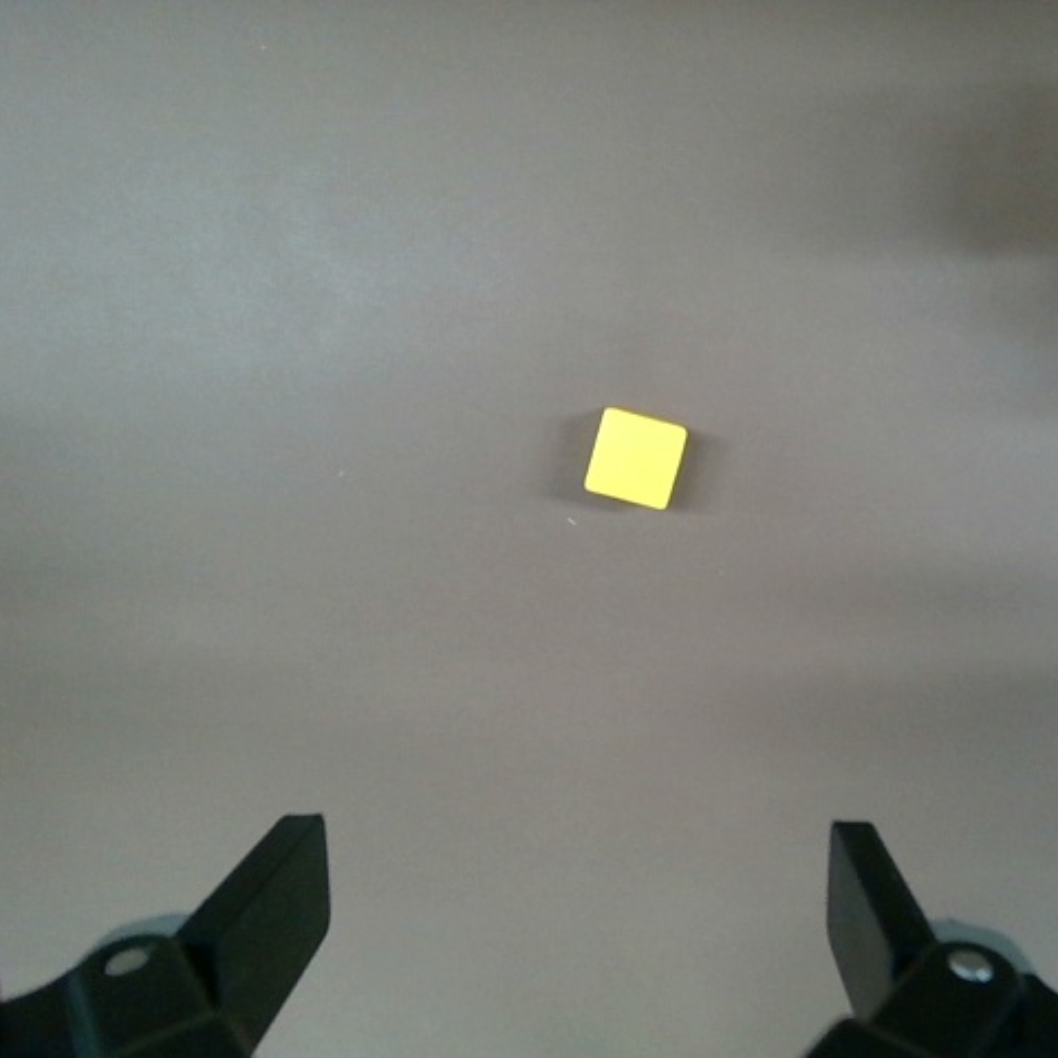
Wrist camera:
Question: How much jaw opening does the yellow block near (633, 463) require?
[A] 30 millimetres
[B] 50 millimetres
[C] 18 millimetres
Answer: B

